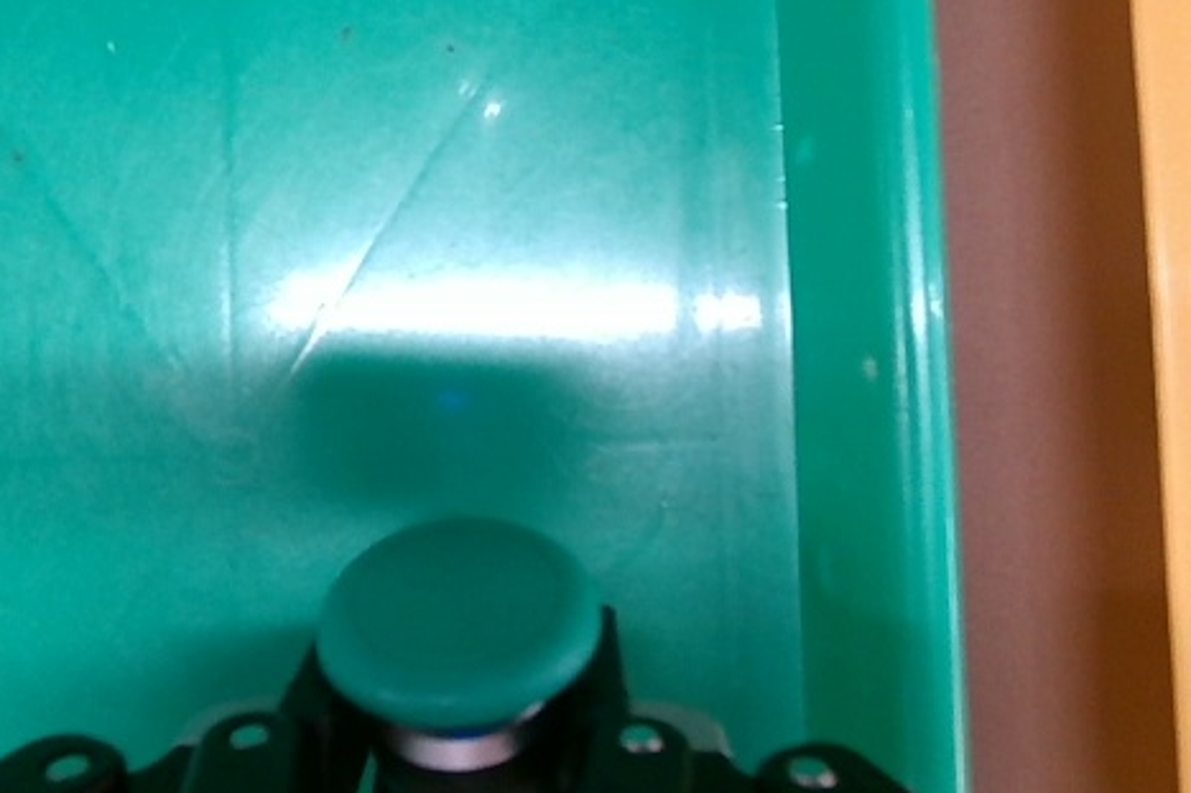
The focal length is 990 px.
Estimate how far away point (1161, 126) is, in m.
0.168
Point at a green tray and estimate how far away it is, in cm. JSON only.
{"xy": [276, 113], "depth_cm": 18.8}
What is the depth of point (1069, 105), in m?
0.194
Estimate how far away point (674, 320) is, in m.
0.190
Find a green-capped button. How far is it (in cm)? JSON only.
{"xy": [460, 623], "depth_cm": 13.1}
